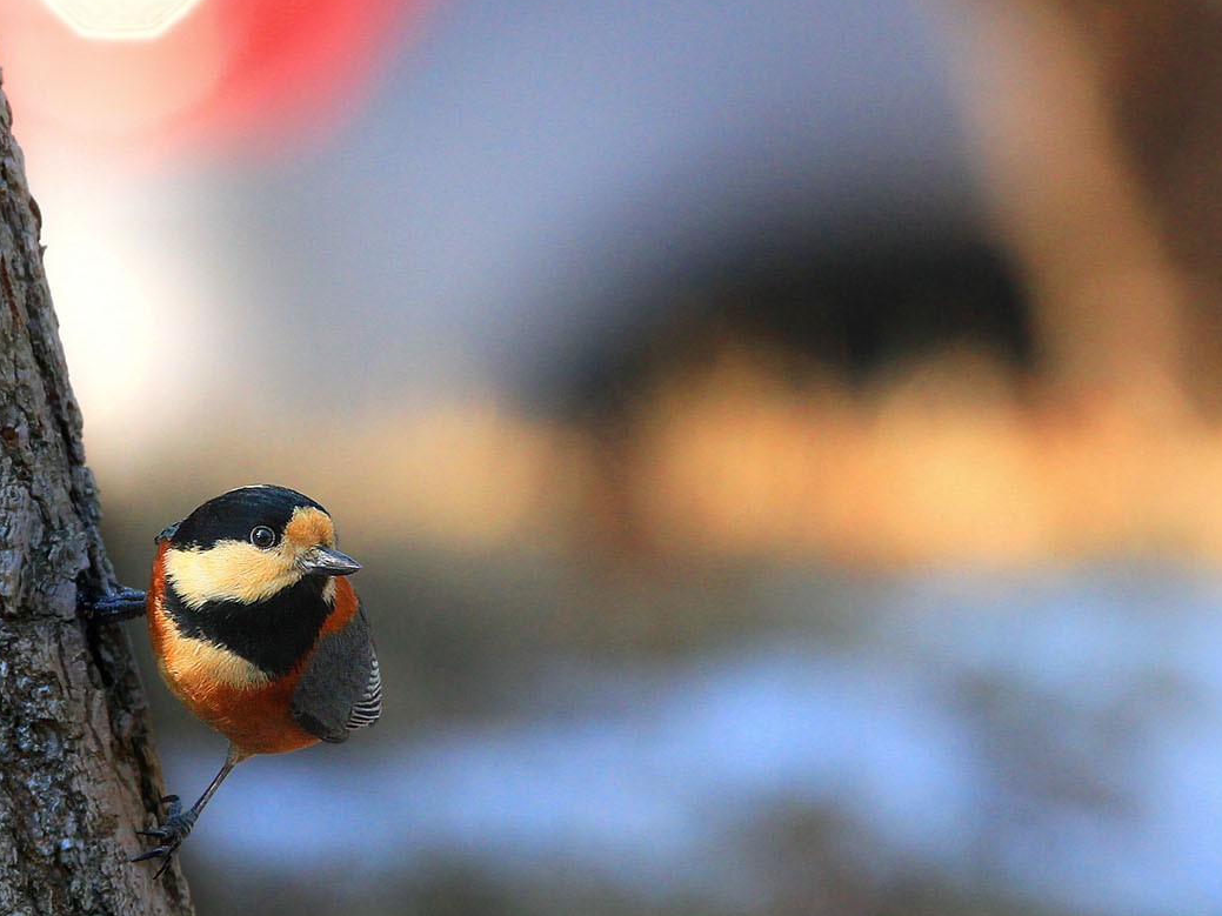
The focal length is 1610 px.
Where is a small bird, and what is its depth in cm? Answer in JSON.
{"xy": [256, 632], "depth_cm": 27.8}
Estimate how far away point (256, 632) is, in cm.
27.8
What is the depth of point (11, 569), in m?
0.28
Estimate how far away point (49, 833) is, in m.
0.28
